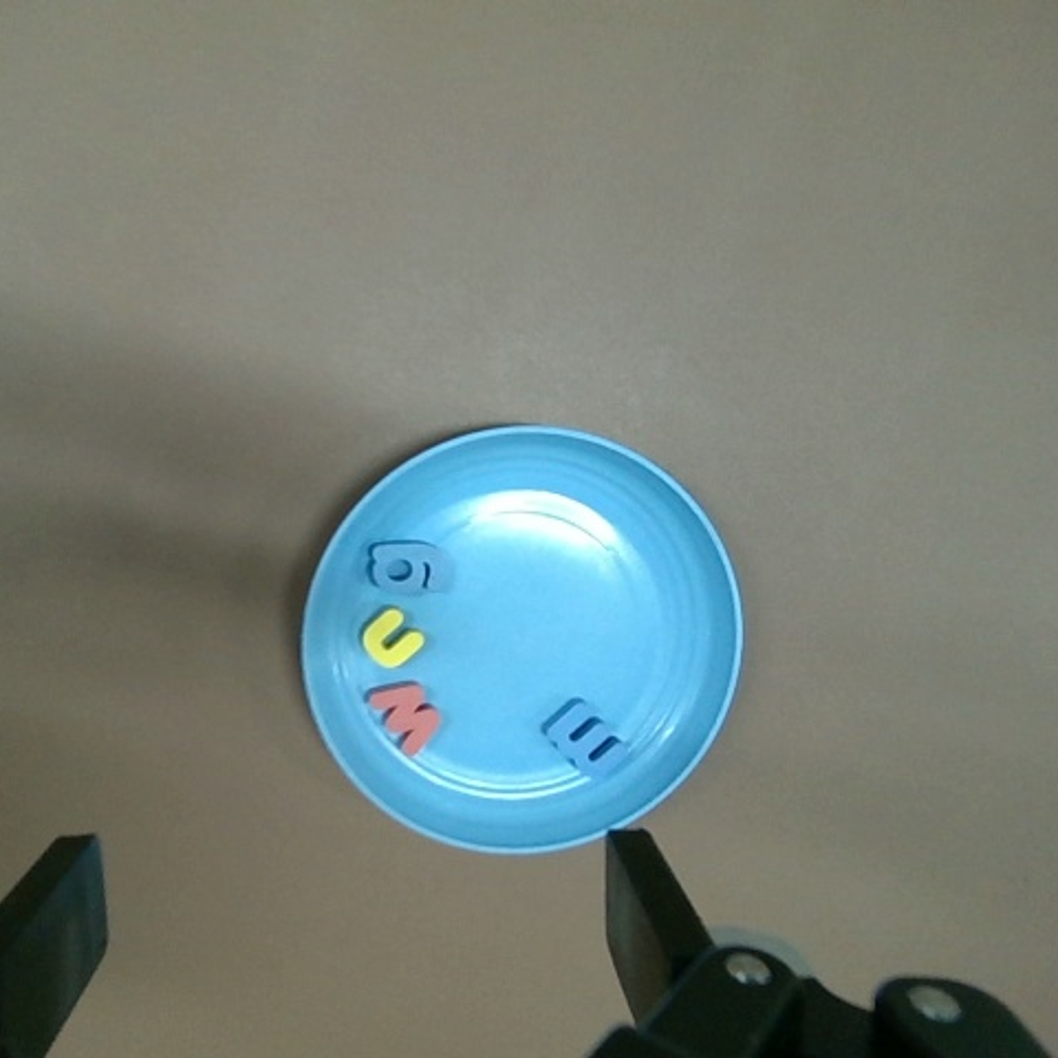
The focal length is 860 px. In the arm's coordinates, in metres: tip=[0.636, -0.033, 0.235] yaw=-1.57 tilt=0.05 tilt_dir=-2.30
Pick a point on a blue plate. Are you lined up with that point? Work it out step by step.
Blue plate: at (523, 640)
Spot straight below the gripper: (366, 591)
Offset right in the picture ~ 0.072 m
Offset up in the picture ~ -0.025 m
Picture right, in the arm's axes = (cos(yaw), sin(yaw)) = (cos(-1.57), sin(-1.57)) = (0.001, -1.000)
Picture up, in the arm's axes = (-sin(yaw), cos(yaw)) = (1.000, 0.001)
Move = offset right * picture right + offset up * picture up = 0.072 * (0.001, -1.000) + (-0.025) * (1.000, 0.001) = (-0.025, -0.072) m
Target = tip + move = (0.636, -0.033) + (-0.025, -0.072) = (0.611, -0.105) m
Length of the move = sqrt((-0.025)**2 + (-0.072)**2) = 0.076 m
Lined up (within 0.02 m)? 0.076 >= 0.02, so no
